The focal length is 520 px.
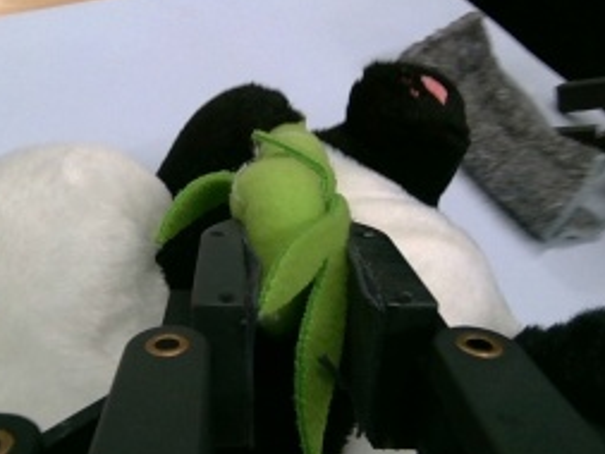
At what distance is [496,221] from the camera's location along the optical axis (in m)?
0.346

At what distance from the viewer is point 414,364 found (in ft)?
0.256

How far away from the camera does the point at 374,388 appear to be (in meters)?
0.079

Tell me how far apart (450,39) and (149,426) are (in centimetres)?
36.1

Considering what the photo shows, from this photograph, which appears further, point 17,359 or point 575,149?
point 575,149

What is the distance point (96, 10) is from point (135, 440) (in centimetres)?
34.5

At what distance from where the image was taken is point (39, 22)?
305mm

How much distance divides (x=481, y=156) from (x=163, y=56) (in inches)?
8.61

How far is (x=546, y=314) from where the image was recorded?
31.4cm

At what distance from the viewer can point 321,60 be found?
0.385 m

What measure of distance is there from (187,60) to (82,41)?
6.6cm

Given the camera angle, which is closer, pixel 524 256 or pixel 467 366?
pixel 467 366

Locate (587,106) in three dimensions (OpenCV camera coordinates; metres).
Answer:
(0.226, -0.096, 0.441)

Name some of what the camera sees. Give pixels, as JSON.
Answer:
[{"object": "green felt leaf", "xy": [290, 206]}]

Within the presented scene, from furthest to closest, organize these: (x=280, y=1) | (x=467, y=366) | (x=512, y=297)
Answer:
(x=280, y=1)
(x=512, y=297)
(x=467, y=366)

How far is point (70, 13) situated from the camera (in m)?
0.319

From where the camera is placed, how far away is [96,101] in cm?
28.4

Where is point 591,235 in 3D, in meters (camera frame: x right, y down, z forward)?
(0.194, 0.006, 0.372)
